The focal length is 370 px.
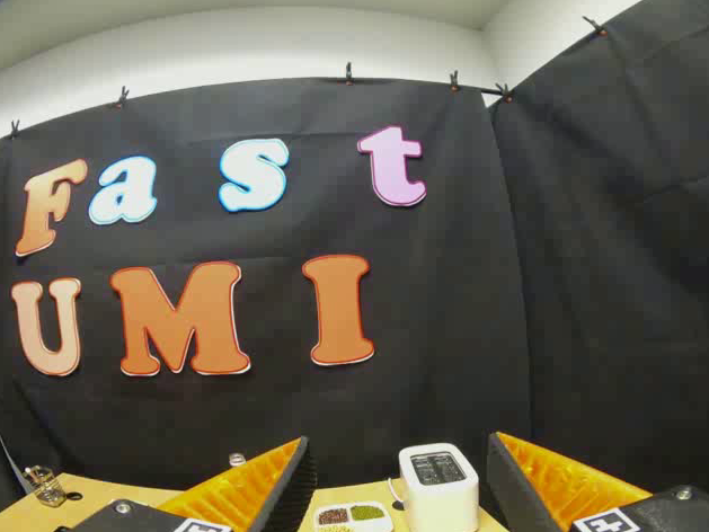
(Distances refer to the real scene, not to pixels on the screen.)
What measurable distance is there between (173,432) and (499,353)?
89.9 centimetres

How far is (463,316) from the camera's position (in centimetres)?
91.8

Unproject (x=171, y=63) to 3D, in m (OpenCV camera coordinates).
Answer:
(-0.808, -0.985, 1.172)

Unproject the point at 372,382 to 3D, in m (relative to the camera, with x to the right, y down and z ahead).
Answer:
(0.041, 0.328, 0.858)

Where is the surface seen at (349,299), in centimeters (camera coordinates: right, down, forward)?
(-1.2, 9.0, 86.7)

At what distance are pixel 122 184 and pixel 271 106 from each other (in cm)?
47.4

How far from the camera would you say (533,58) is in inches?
50.35

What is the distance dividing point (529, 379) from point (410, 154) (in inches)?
31.80

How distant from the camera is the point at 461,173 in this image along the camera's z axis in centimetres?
98.6

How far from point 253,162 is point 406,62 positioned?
3.606 ft

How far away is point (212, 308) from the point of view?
31.17 inches

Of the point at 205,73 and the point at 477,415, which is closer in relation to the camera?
the point at 477,415

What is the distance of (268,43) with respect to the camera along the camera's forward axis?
130.0 centimetres

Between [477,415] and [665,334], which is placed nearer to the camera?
[665,334]

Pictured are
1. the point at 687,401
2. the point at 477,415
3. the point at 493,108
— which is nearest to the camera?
the point at 687,401

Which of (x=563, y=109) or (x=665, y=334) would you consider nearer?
(x=665, y=334)

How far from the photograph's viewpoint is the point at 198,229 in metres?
0.822

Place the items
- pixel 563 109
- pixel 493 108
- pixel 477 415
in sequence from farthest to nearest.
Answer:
pixel 493 108 > pixel 477 415 > pixel 563 109

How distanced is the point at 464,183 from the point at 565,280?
16.41 inches

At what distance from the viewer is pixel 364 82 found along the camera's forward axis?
99.2 cm

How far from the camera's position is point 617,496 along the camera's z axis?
69mm

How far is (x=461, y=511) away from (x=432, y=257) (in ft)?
2.230

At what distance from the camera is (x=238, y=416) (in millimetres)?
771
